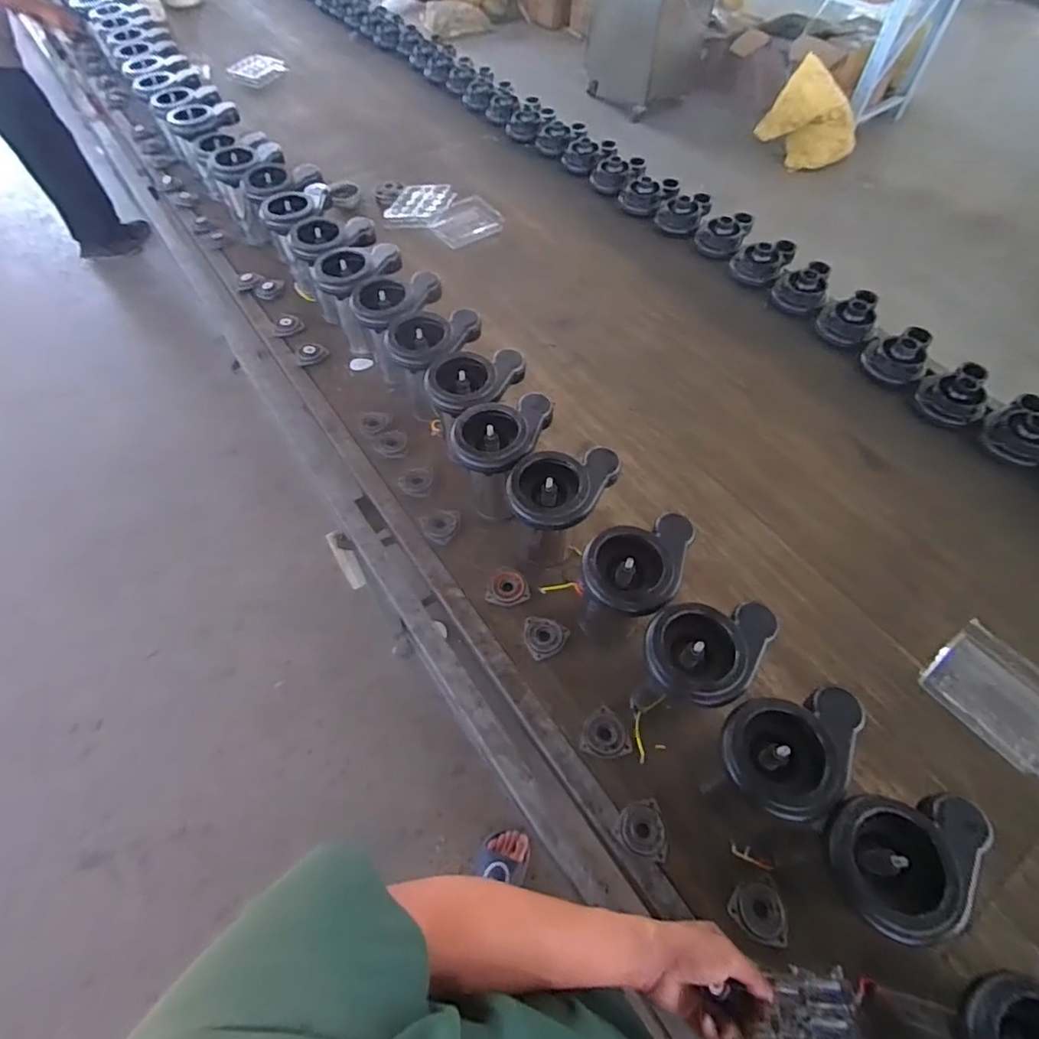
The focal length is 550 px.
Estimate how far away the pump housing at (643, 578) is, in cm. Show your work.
Edges: (619, 525), (618, 642)
True size ~ 16.6 cm
Apparent size = sqrt((619 - 618)**2 + (642 - 525)**2) = 117 px
Depth = focal length * true size / apparent size = 550 * 16.6 / 117 = 78.0 cm
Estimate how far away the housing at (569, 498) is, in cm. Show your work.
Edges: (604, 448), (526, 562)
True size ~ 21.2 cm
Apparent size = sqrt((604 - 526)**2 + (562 - 448)**2) = 138 px
Depth = focal length * true size / apparent size = 550 * 21.2 / 138 = 84.5 cm
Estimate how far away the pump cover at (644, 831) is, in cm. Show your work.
Edges: (652, 799), (652, 862)
True size ~ 7.9 cm
Apparent size = 862 - 799 = 63 px
Depth = focal length * true size / apparent size = 550 * 7.9 / 63 = 69.0 cm
